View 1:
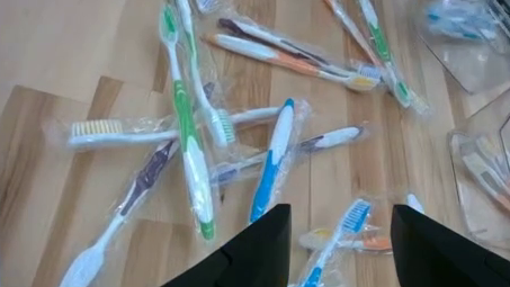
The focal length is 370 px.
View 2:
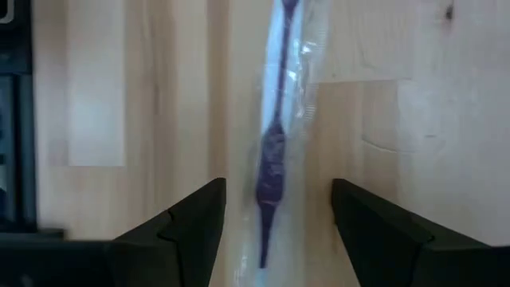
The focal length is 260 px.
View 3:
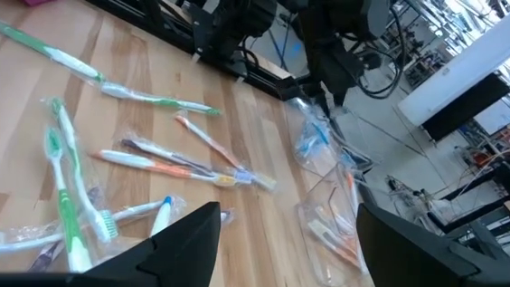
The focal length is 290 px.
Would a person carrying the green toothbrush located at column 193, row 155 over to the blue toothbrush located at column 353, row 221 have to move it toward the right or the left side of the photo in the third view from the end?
right
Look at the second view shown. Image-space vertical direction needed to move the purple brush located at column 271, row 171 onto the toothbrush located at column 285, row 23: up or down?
up
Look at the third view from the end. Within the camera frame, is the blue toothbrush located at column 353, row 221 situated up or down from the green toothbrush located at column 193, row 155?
down
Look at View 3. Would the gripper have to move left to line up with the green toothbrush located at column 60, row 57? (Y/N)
Y
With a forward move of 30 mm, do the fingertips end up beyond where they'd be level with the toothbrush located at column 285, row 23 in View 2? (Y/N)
Y
